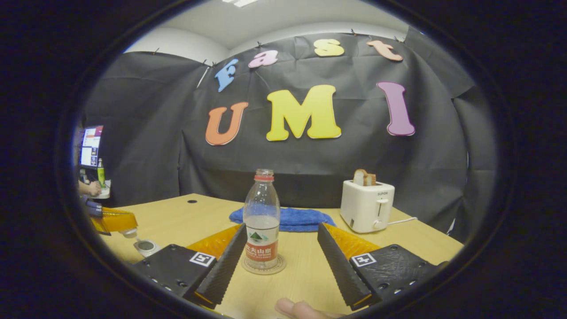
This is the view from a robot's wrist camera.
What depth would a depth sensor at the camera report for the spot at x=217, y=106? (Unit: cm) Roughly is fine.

~94 centimeters.

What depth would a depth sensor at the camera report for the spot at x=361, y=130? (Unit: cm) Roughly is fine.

~55 centimeters.

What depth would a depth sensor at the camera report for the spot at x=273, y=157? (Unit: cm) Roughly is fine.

~70 centimeters.

